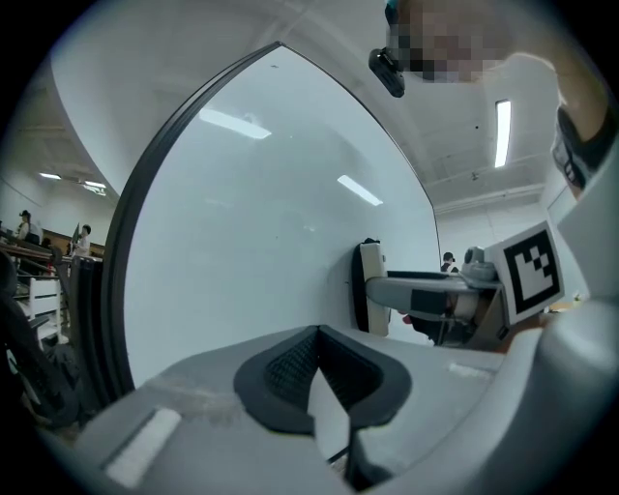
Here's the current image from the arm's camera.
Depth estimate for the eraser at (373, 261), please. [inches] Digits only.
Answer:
6.0
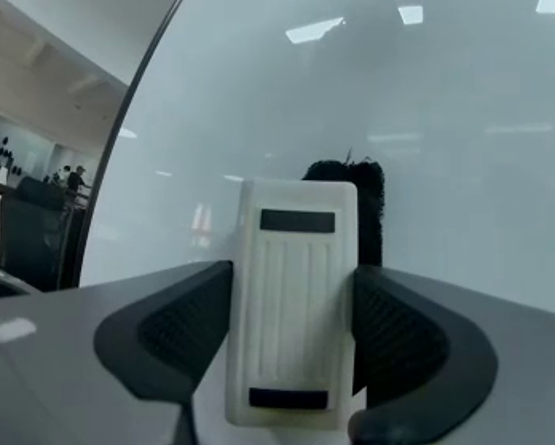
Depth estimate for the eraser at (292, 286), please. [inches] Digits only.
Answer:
3.8
